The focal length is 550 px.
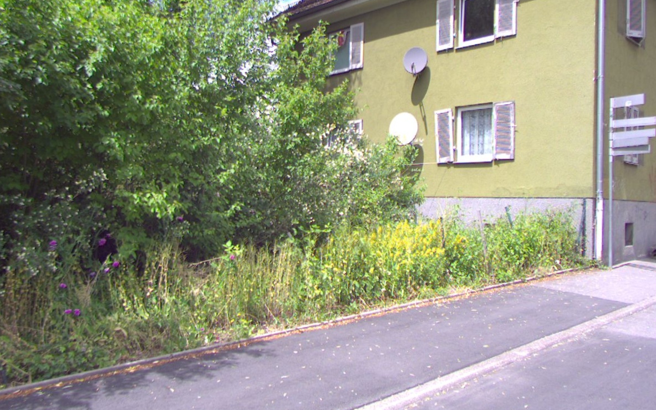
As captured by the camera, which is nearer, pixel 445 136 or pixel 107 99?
pixel 107 99

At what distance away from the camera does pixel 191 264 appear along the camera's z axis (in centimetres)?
697

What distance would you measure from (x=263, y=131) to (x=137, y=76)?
2.30 metres

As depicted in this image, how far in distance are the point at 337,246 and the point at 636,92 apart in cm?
800

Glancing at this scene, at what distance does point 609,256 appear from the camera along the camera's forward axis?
1258 centimetres

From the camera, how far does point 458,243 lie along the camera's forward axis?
30.1ft

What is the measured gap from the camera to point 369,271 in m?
7.22

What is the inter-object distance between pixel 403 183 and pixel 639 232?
238 inches

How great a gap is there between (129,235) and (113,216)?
81 cm

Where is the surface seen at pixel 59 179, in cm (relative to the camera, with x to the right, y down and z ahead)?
(-305, -27, 592)

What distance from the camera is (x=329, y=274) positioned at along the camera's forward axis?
663 centimetres

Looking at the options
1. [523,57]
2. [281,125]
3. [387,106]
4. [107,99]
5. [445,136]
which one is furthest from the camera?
[387,106]

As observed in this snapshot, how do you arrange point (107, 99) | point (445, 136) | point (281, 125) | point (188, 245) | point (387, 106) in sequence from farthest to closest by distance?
point (387, 106) → point (445, 136) → point (281, 125) → point (188, 245) → point (107, 99)

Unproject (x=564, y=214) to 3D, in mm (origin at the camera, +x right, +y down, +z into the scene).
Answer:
(4704, 184, 11845)

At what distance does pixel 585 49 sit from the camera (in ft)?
39.9

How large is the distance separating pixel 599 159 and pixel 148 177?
966cm

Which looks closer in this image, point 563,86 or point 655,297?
point 655,297

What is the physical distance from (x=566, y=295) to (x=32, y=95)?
7604mm

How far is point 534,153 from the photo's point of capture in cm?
1285

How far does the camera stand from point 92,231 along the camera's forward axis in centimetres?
606

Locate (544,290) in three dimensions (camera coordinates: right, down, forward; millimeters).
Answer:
(3244, 1251, 8903)

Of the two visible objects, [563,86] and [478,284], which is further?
[563,86]

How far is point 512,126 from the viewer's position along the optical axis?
43.1 ft
